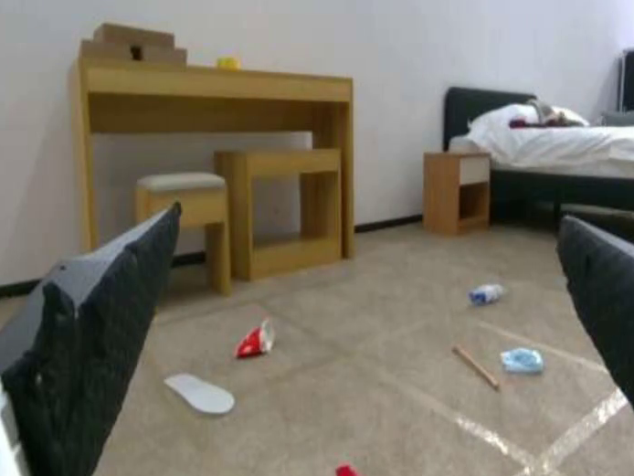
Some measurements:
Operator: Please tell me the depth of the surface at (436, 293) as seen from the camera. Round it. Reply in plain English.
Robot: The distance from the camera to the surface at (436, 293) is 1.97 m.
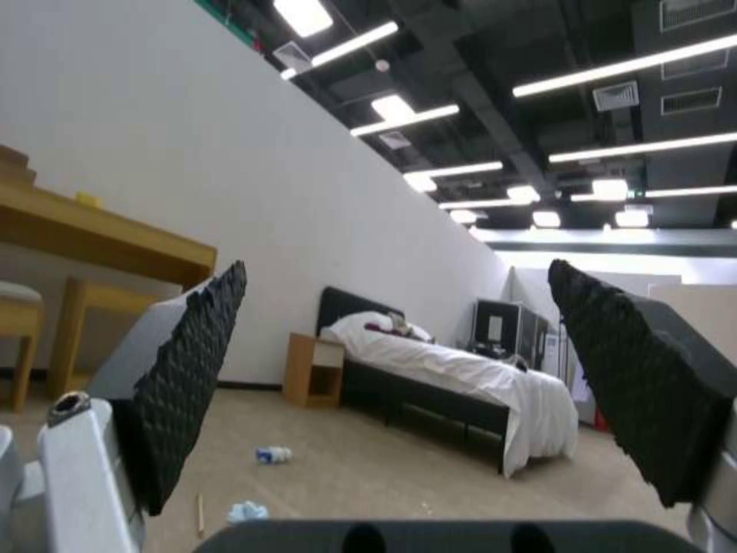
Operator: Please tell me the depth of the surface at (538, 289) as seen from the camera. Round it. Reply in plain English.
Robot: The distance from the camera to the surface at (538, 289) is 7.06 m.
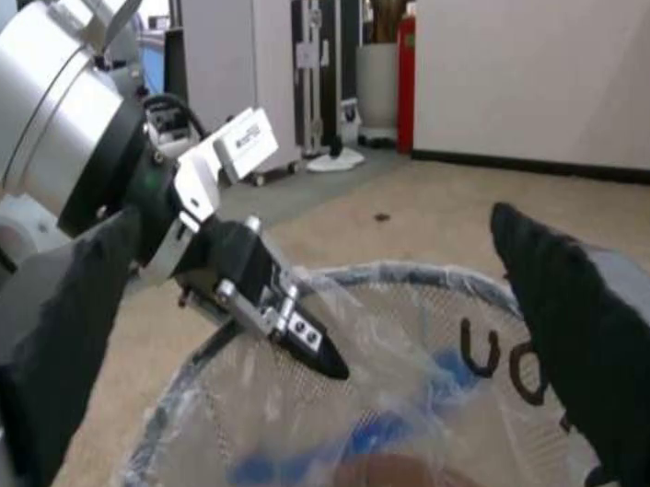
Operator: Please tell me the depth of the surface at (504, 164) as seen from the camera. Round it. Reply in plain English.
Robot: The distance from the camera to the surface at (504, 164) is 2.22 m.
